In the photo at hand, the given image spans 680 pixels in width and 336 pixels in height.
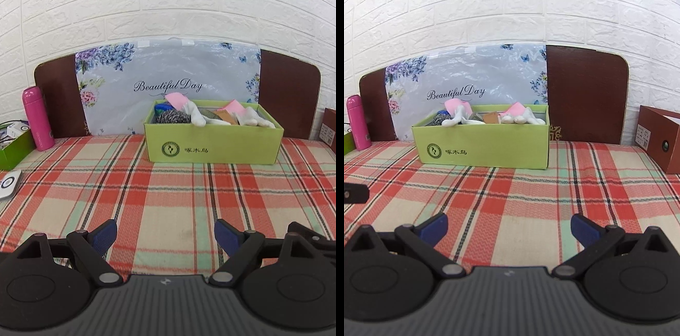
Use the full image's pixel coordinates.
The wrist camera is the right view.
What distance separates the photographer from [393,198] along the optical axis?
0.30 m

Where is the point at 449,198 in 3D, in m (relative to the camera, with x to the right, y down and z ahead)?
(-0.101, 0.049, 0.298)

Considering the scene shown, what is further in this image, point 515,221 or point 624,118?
point 624,118

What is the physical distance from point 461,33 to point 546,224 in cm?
48.9

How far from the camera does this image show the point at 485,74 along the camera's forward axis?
430mm

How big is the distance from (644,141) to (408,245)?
518 millimetres

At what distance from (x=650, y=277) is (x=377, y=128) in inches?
29.81

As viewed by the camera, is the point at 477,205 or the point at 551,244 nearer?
the point at 551,244

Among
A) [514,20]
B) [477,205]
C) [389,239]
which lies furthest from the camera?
[514,20]

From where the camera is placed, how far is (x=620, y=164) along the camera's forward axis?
0.36 m

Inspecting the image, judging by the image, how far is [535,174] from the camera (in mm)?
351

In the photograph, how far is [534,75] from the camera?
1.366ft

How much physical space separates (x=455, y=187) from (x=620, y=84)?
44.2 centimetres

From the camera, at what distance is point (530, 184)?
32.7 cm

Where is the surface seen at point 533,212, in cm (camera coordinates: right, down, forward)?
(3.0, 6.4, 27.1)

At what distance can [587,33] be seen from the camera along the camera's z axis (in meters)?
0.36

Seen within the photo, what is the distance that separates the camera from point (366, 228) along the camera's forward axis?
0.228 ft
